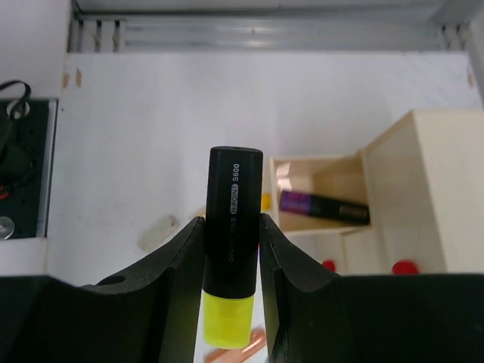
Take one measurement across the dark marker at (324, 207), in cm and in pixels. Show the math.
Physical size ≈ 2.5 cm
Edge pixels: (323, 218), (327, 196)
Size in pixels = √((327 - 323)² + (218 - 196)²) = 22 px
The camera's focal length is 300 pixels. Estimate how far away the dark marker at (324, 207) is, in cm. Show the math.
Depth = focal length · physical size / size in pixels = 300 · 2.5 / 22 = 34.1 cm
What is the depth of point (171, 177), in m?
0.428
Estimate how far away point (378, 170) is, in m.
0.260
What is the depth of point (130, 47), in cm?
49.4
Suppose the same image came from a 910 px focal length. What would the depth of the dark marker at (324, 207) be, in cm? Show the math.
Depth = focal length · physical size / size in pixels = 910 · 2.5 / 22 = 103.4 cm
